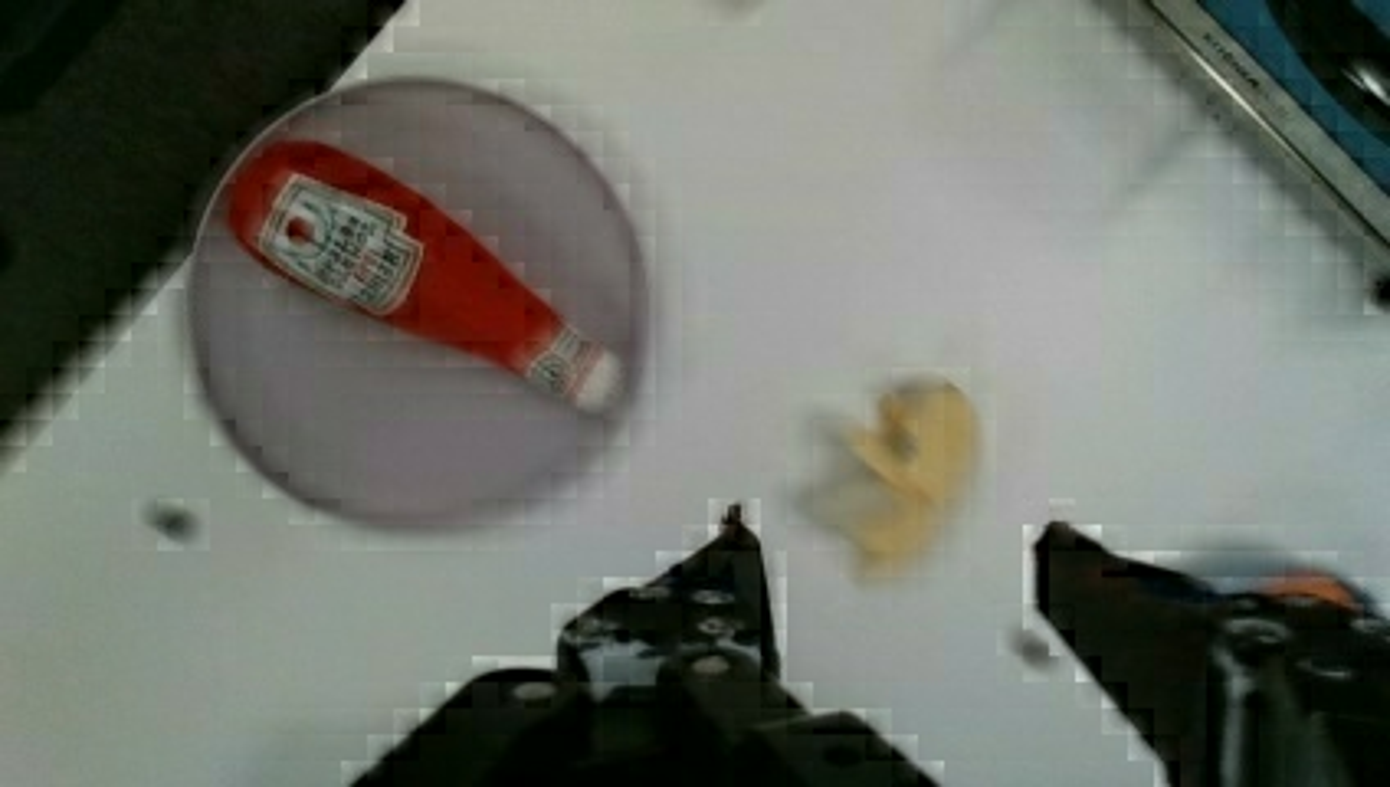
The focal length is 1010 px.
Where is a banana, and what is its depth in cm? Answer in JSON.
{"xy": [903, 470], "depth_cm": 56.6}
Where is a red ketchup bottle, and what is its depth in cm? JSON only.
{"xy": [417, 296], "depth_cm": 52.2}
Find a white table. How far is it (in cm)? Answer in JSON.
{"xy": [1050, 247], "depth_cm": 57.1}
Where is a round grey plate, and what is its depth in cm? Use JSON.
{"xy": [313, 444], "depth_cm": 55.9}
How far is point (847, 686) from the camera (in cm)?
56.5
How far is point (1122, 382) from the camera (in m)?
0.570
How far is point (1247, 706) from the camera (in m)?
0.118
